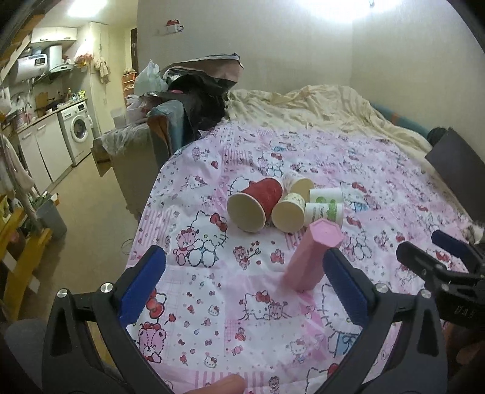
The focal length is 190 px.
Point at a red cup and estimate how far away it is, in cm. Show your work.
Pixel: (250, 207)
Opposite edges: (247, 187), (266, 219)
Apparent span = √((266 - 247)² + (219 - 187)²) = 37 px
Real span ≈ 7.3 cm
Distance = focal length · real span / apparent span = 190 · 7.3 / 37 = 37.5 cm
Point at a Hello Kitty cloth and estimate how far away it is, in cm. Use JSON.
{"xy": [219, 313], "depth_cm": 23.2}
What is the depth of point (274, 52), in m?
1.314
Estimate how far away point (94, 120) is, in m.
2.006
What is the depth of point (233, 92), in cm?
145.0
